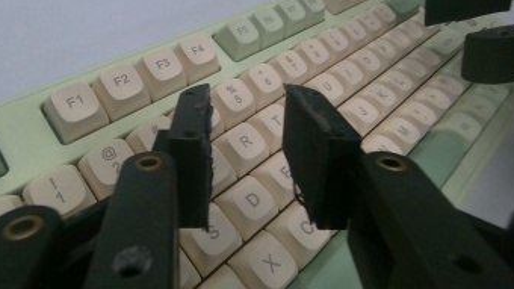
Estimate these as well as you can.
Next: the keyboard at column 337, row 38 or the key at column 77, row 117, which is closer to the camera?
key
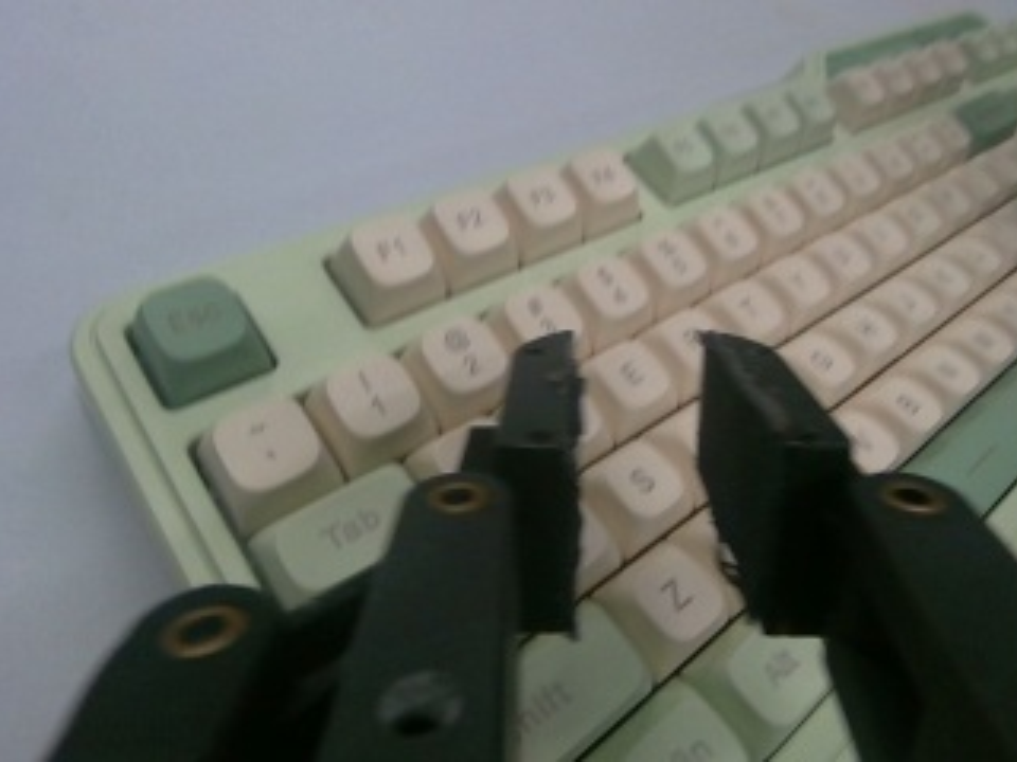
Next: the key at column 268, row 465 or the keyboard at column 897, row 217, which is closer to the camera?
key
